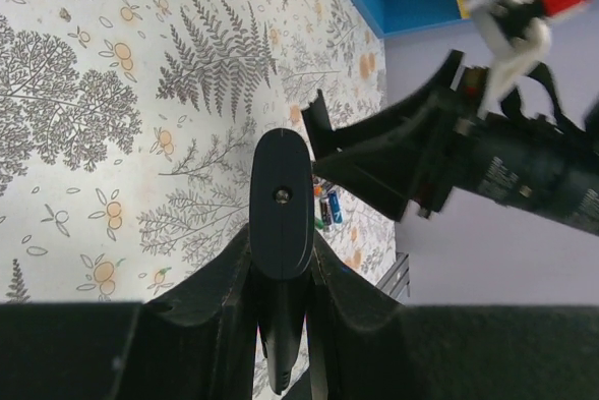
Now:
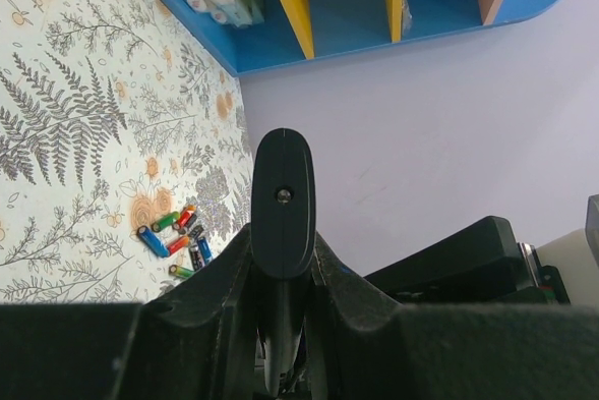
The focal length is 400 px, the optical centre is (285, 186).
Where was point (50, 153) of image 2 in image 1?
[212, 85]
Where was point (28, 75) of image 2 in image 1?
[202, 14]
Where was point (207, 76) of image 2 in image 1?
[354, 34]
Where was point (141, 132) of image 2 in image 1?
[288, 80]
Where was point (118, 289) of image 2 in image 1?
hidden
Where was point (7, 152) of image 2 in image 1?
[181, 78]
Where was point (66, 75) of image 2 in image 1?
[231, 17]
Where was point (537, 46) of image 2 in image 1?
out of view
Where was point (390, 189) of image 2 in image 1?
hidden
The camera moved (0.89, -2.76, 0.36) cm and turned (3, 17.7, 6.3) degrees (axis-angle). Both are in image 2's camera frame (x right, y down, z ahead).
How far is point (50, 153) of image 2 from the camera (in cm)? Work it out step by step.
Match in image 1: (212, 85)
Lens distortion: small
Without the rotation = (212, 85) rotated by (-3, -17.7, -6.3) degrees = (63, 113)
Shift in y = 113 − 153 = -40 px
Pixels from centre = 113 − 186 = -73 px
Depth = (focal length × move down − pixels from centre × move ahead) / shift = (400 × (-2.76) − (-73) × 0.36) / (-40) = (-1104 − (-26.28)) / (-40) = -1077.72 / (-40) = 26.9 cm
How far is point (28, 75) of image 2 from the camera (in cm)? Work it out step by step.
Match in image 1: (202, 14)
Lens distortion: small
Without the rotation = (202, 14) rotated by (-3, -17.7, -6.3) degrees = (43, 36)
Shift in y = 36 − 75 = -39 px
Pixels from centre = 36 − 186 = -150 px
Depth = (focal length × move down − pixels from centre × move ahead) / shift = (400 × (-2.76) − (-150) × 0.36) / (-39) = (-1104 − (-54)) / (-39) = -1050 / (-39) = 26.9 cm
